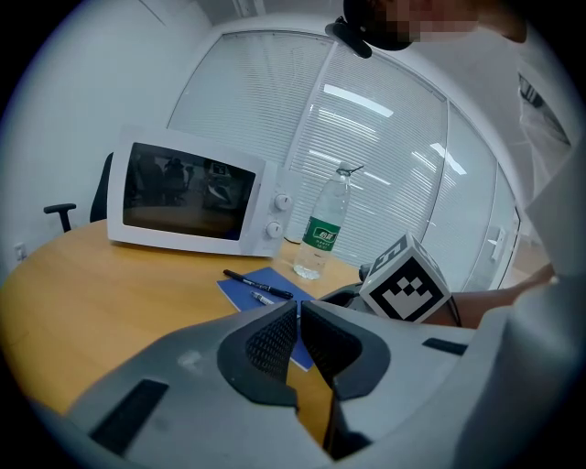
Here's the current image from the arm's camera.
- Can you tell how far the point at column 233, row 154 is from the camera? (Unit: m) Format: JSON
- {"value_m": 0.248}
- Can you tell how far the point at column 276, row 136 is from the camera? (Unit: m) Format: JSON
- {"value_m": 0.735}
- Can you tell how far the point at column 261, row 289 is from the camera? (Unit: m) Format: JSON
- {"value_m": 0.261}
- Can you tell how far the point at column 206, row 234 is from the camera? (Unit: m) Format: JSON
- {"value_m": 0.277}
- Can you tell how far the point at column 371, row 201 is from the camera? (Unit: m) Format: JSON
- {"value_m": 0.789}
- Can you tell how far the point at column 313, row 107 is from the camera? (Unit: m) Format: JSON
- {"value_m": 0.683}
